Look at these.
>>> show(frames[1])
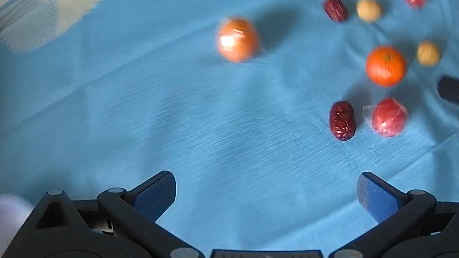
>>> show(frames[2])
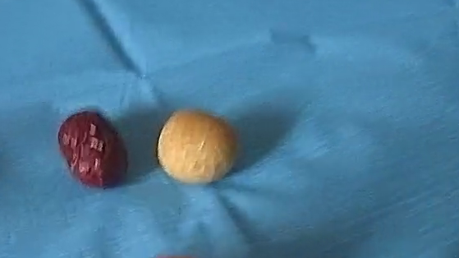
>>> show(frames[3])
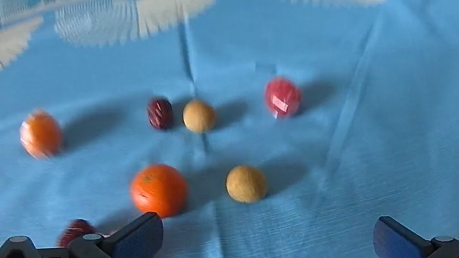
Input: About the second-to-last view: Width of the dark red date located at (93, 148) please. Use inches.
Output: 0.9 in.
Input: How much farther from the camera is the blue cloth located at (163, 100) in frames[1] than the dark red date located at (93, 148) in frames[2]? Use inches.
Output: 1.5 in.
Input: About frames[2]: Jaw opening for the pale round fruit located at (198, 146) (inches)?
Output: 1.1 in.
